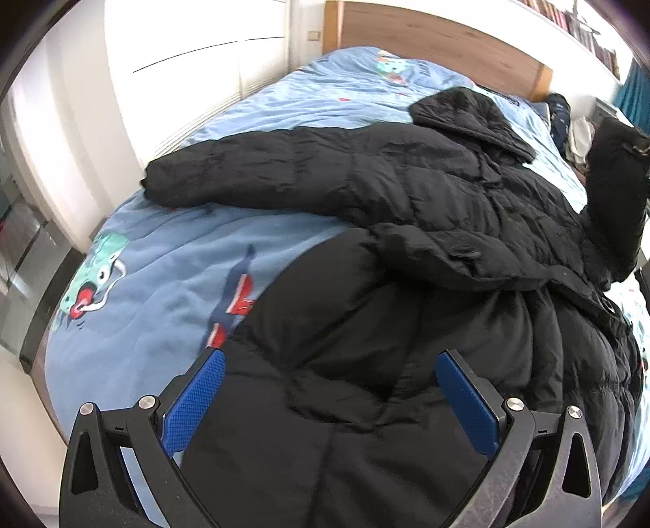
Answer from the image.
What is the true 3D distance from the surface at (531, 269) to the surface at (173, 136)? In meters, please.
1.035m
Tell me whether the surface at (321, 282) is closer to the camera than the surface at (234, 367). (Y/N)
N
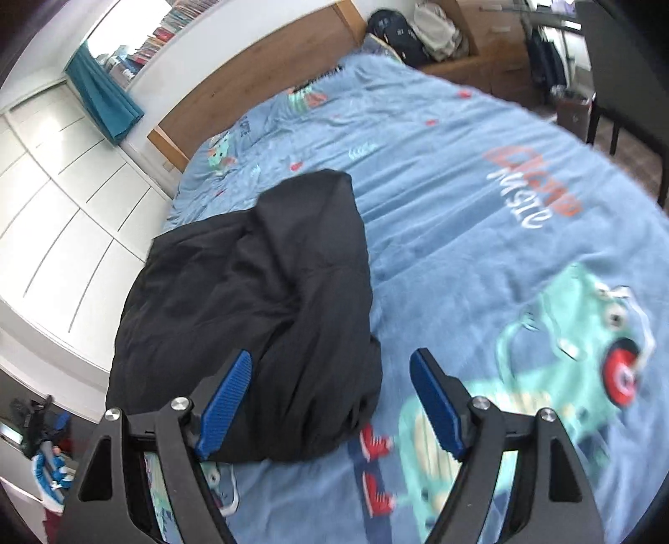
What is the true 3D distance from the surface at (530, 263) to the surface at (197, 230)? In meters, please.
0.386m
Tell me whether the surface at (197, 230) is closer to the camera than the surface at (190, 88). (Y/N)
Y
